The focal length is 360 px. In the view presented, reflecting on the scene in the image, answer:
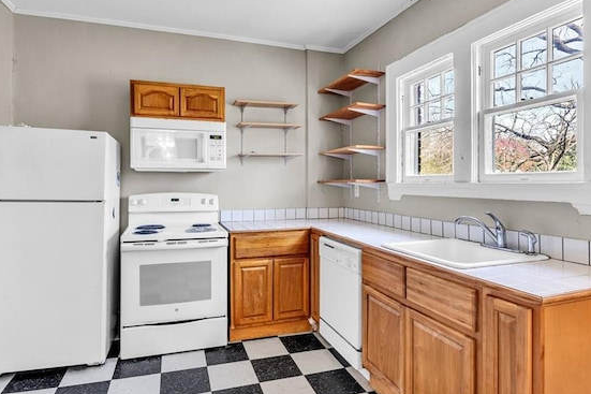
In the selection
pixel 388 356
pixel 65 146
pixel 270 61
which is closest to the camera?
pixel 388 356

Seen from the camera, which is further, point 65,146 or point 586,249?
point 65,146

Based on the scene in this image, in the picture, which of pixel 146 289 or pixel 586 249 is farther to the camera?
pixel 146 289

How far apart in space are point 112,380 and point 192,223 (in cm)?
133

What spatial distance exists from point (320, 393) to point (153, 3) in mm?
2967

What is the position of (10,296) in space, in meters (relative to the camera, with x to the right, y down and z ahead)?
(-1.78, 0.62, 2.28)

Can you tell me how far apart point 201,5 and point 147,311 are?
7.63 ft

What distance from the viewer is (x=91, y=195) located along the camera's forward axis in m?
2.39

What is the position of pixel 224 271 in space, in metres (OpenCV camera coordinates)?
(-0.54, 0.56, 2.76)

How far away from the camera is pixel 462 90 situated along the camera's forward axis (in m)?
2.20

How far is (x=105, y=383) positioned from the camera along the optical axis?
226 cm

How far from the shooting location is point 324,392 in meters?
2.16

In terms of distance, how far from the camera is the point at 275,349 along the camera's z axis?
2.71 metres

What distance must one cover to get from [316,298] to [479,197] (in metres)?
1.43

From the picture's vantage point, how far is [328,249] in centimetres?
261

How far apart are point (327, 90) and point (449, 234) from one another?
1.86 m

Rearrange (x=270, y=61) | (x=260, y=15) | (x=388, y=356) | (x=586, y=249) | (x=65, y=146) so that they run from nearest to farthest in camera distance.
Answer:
(x=586, y=249), (x=388, y=356), (x=65, y=146), (x=260, y=15), (x=270, y=61)

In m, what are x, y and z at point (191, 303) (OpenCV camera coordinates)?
(-0.76, 0.78, 2.68)

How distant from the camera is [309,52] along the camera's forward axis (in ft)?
11.8

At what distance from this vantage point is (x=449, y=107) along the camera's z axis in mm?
2433

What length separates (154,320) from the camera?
8.54 ft

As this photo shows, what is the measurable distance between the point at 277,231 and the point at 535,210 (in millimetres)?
1734

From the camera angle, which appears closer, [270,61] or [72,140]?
[72,140]
